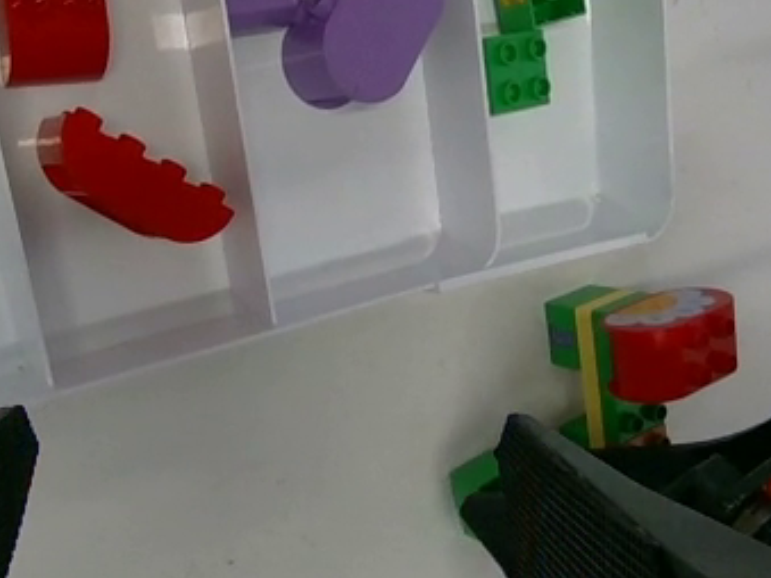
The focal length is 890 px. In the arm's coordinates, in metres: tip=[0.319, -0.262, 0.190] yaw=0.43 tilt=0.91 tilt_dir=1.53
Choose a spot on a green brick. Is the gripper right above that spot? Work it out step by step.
Green brick: pixel (515, 58)
Going straight down, the gripper lands at: (39, 331)
Gap right in the image: about 0.192 m
Gap up in the image: about 0.104 m
Image right, in the arm's axes = (cos(yaw), sin(yaw)) = (cos(0.43), sin(0.43)) = (0.909, 0.417)
Image up, in the arm's axes = (-sin(yaw), cos(yaw)) = (-0.417, 0.909)
Move = gap right * image right + gap up * image up = 0.192 * (0.909, 0.417) + 0.104 * (-0.417, 0.909) = (0.131, 0.175) m
New position = tip + move = (0.319, -0.262) + (0.131, 0.175) = (0.450, -0.087) m
Length of the move = sqrt(0.131^2 + 0.175^2) = 0.219 m
Lined up (within 0.02 m)? 0.219 >= 0.02, so no
